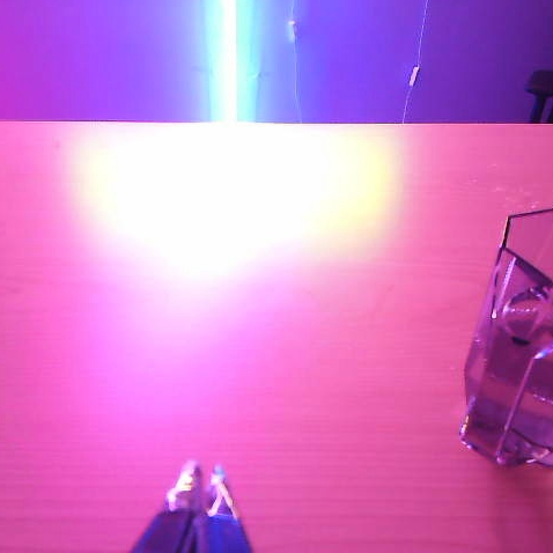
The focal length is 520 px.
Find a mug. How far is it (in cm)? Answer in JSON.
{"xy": [546, 338], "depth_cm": 19.1}
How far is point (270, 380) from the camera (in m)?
0.301
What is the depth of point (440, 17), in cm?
157.6
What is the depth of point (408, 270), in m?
0.397
